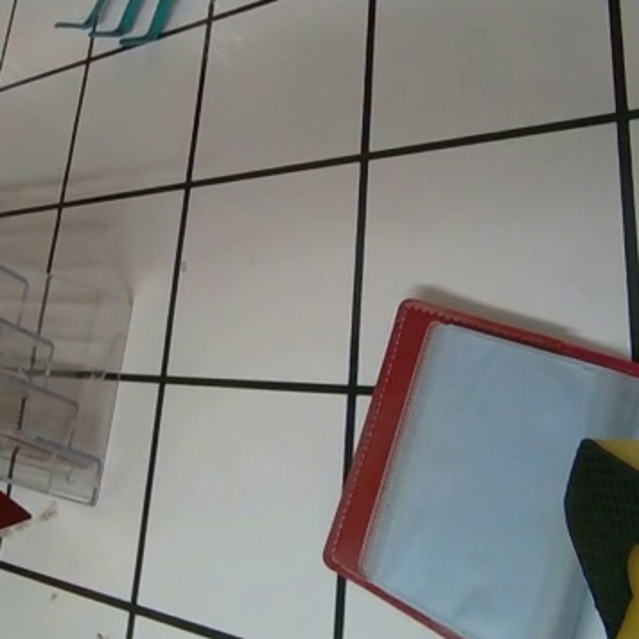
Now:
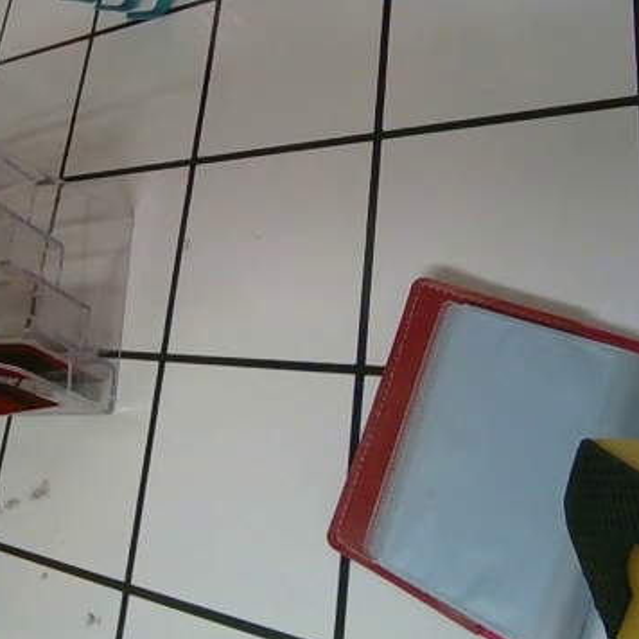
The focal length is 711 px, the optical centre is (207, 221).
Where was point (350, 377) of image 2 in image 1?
[343, 398]
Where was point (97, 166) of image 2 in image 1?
[97, 191]
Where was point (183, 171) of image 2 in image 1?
[179, 194]
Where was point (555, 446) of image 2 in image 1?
[541, 464]
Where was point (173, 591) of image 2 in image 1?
[176, 611]
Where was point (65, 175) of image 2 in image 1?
[65, 200]
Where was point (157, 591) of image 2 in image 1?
[162, 611]
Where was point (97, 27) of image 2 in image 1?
[93, 53]
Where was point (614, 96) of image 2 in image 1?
[594, 113]
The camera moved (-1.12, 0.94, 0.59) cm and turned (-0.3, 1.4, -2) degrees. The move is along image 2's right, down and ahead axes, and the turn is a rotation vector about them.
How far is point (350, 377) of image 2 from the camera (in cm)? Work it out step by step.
Same point in image 1: (343, 398)
Lens distortion: small
Without the rotation = (343, 398) rotated by (0.3, -1.4, 2) degrees = (319, 398)
Parallax in x = 319 − 350 = -31 px
Pixels from centre = 319 − 207 = 112 px
Depth = (focal length × move right − pixels from centre × move ahead) ÷ parallax = (711 × (-1.12) − 112 × 0.59) ÷ (-31) = (-796.32 − 66.08) ÷ (-31) = -862.4 ÷ (-31) = 27.8 cm
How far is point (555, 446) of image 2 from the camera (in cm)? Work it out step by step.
Same point in image 1: (541, 464)
Lens distortion: small
Without the rotation = (541, 464) rotated by (0.3, -1.4, 2) degrees = (511, 468)
Parallax in x = 511 − 555 = -44 px
Pixels from centre = 511 − 207 = 304 px
Depth = (focal length × move right − pixels from centre × move ahead) ÷ parallax = (711 × (-1.12) − 304 × 0.59) ÷ (-44) = (-796.32 − 179.36) ÷ (-44) = -975.68 ÷ (-44) = 22.2 cm
